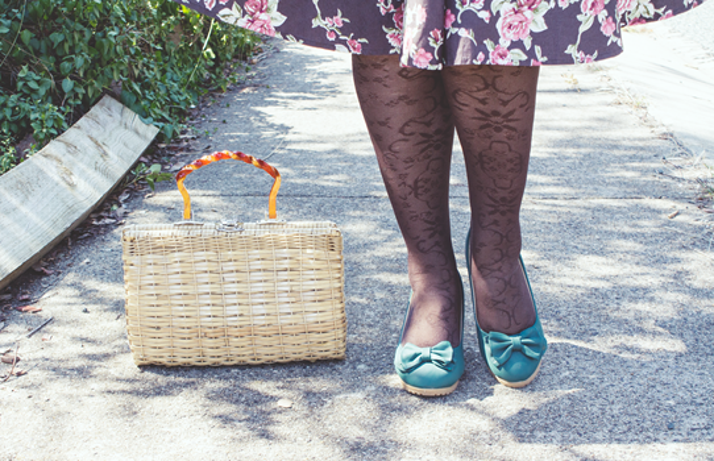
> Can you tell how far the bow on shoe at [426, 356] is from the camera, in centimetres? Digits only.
117.6
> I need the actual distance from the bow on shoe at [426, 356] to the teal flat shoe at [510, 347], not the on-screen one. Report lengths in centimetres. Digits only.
10.3
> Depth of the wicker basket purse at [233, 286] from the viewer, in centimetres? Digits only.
121.2
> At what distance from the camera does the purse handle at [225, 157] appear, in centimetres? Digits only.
121.3
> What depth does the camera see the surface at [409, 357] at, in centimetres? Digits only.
118.1
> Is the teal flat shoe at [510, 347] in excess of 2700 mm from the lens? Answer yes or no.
No
